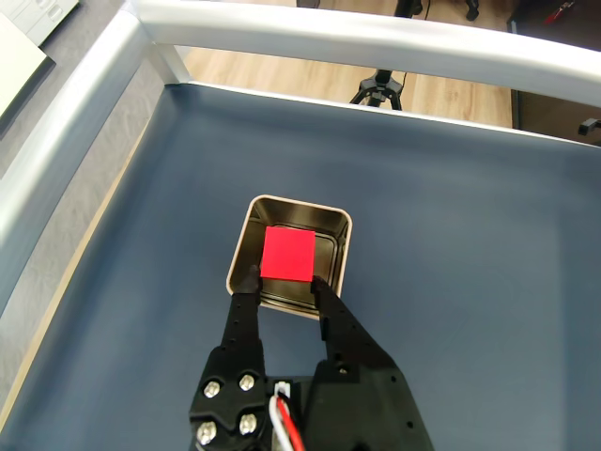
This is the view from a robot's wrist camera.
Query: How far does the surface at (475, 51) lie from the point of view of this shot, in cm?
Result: 17.2
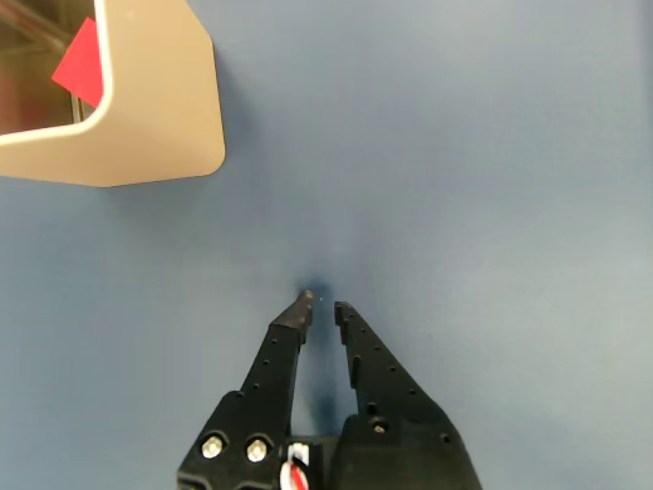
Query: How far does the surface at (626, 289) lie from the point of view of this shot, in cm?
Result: 15.7
